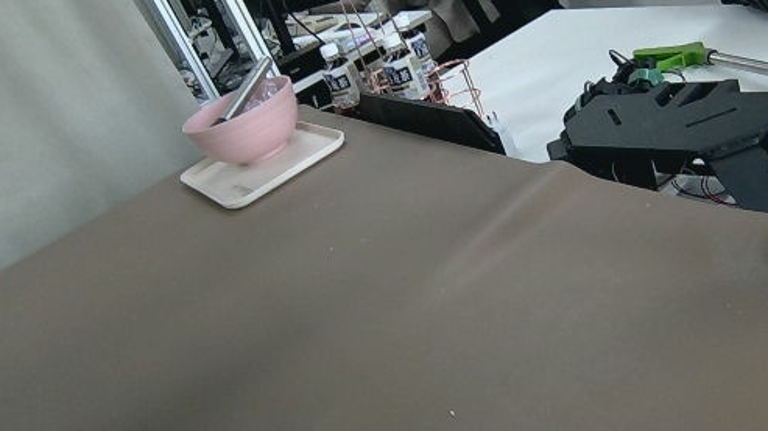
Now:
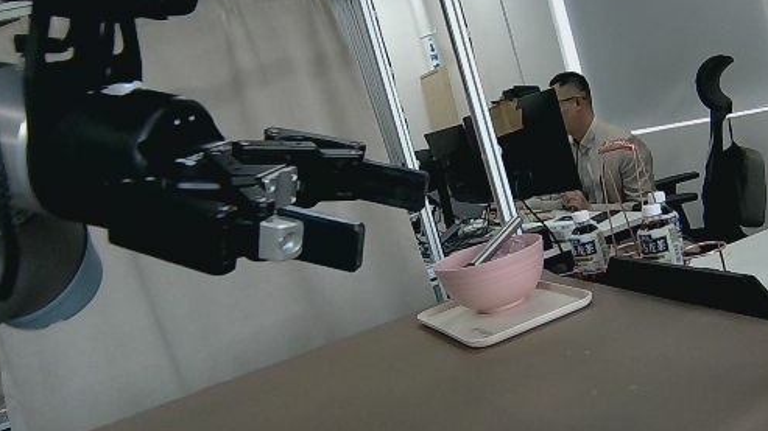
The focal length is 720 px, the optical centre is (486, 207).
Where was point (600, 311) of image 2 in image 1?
[351, 153]
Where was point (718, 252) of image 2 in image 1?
[462, 72]
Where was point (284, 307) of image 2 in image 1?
[49, 174]
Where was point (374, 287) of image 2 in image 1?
[146, 136]
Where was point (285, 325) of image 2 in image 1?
[57, 193]
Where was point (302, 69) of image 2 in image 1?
out of view
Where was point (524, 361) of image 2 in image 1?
[275, 221]
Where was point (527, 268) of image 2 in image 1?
[279, 115]
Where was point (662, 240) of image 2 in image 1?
[405, 70]
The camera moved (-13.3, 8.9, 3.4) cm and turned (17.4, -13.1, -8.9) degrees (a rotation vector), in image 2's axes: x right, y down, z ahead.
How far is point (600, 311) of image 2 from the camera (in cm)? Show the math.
Match in image 1: (351, 153)
Lens distortion: small
Corrected for the turn = (351, 153) rotated by (-17.4, 13.1, 8.9) degrees = (509, 366)
Parallax in x = 509 - 600 = -91 px
Pixels from centre = 509 - 486 = 23 px
Depth = (focal length · move right - pixels from centre · move ahead) / parallax = (720 · (-13.3) - 23 · 3.4) / (-91) = (-9576 - 78.2) / (-91) = -9654.2 / (-91) = 106.1 cm
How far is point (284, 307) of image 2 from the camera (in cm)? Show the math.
Match in image 1: (49, 174)
Lens distortion: small
Corrected for the turn = (49, 174) rotated by (-17.4, 13.1, 8.9) degrees = (237, 338)
Parallax in x = 237 - 284 = -47 px
Pixels from centre = 237 - 486 = -249 px
Depth = (focal length · move right - pixels from centre · move ahead) / parallax = (720 · (-13.3) - (-249) · 3.4) / (-47) = (-9576 - (-846.6)) / (-47) = -8729.4 / (-47) = 185.7 cm
